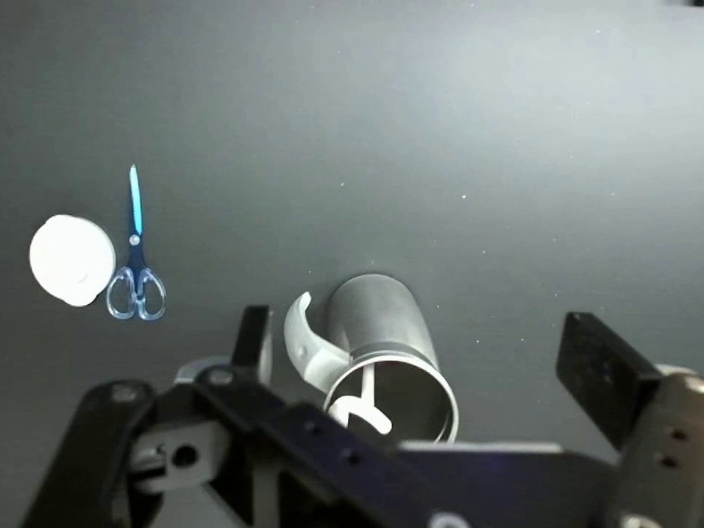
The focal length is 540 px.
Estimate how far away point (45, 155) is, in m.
0.55
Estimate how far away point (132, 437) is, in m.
0.10
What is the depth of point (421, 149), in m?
0.53
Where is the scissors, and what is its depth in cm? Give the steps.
Pixel: (135, 275)
Opposite edges: (136, 169), (136, 314)
Size in pixels = 314 - 169 = 145 px
Actual size ≈ 15.2 cm
Depth = focal length * actual size / size in pixels = 540 * 15.2 / 145 = 56.6 cm
